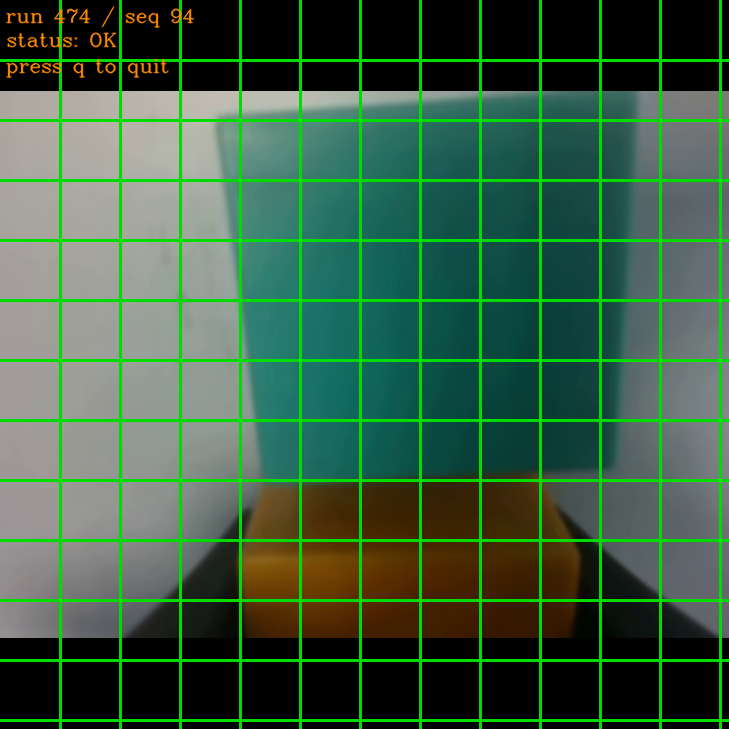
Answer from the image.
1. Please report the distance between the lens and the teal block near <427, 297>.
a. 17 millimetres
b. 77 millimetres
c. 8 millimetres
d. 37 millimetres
b.
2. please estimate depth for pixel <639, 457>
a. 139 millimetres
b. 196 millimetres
a.
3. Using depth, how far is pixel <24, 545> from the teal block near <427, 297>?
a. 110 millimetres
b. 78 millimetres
a.
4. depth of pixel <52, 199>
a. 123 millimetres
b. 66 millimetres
a.
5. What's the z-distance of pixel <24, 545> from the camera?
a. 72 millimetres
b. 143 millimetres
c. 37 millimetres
b.
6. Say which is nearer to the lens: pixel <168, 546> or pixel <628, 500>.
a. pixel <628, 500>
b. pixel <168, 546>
b.
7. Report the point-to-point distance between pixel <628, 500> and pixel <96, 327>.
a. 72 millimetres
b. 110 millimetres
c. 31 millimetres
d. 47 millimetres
b.
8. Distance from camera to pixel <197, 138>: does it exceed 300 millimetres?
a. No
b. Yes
a.
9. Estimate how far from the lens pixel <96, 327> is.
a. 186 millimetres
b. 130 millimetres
b.
